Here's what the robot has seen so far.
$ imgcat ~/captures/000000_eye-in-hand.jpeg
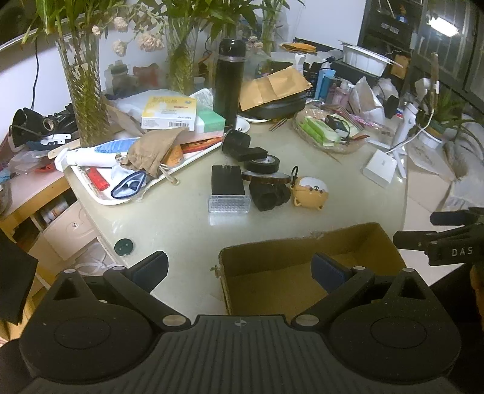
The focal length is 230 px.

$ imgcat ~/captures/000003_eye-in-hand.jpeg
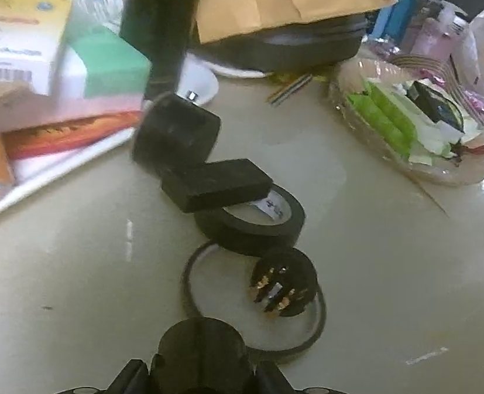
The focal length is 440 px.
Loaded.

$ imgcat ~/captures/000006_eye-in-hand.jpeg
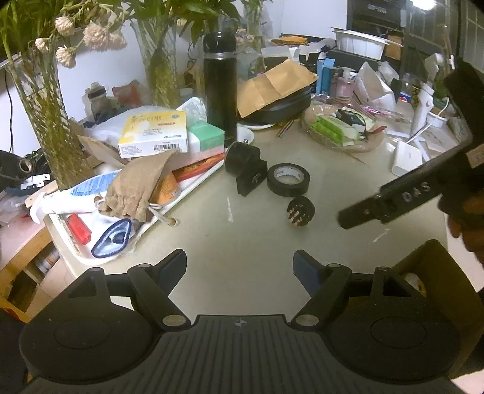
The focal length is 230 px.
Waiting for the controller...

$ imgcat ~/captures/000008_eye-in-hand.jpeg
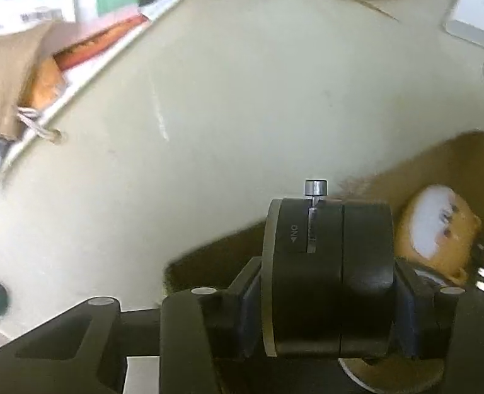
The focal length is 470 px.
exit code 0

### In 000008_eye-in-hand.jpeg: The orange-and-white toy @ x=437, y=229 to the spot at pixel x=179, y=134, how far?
230 millimetres

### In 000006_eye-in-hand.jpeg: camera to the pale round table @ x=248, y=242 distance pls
294 millimetres

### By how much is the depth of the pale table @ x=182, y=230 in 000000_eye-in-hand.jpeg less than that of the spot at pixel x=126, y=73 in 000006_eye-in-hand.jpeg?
374 millimetres

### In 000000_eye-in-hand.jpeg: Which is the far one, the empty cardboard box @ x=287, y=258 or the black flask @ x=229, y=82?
the black flask

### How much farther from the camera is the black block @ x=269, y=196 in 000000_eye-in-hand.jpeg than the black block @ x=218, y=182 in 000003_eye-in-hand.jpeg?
96 millimetres

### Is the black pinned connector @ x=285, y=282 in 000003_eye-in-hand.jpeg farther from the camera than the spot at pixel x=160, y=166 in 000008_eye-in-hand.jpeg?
no

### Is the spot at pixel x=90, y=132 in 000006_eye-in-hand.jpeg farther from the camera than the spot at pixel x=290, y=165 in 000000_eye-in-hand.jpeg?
no

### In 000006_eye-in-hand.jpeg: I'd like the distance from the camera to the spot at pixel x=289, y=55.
609 millimetres

